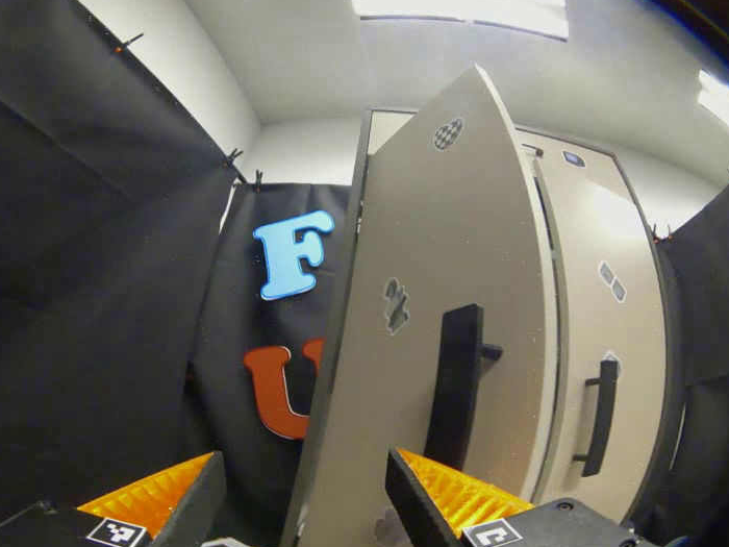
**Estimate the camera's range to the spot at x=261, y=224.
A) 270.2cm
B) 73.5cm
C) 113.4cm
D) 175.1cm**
C

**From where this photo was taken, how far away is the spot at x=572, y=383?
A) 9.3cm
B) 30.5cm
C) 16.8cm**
B

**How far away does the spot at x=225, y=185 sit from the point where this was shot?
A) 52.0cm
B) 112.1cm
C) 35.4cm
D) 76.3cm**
B

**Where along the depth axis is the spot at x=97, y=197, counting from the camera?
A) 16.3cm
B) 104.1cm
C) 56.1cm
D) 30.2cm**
C

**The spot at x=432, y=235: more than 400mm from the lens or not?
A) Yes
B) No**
B

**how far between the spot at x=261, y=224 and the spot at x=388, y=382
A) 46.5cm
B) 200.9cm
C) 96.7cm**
C

